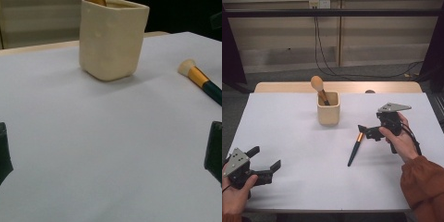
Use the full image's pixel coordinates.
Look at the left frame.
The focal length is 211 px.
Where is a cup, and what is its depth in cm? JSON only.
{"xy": [113, 39], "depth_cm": 29.3}
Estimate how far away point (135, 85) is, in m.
0.338
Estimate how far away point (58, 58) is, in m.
0.406
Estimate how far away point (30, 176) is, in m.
0.185
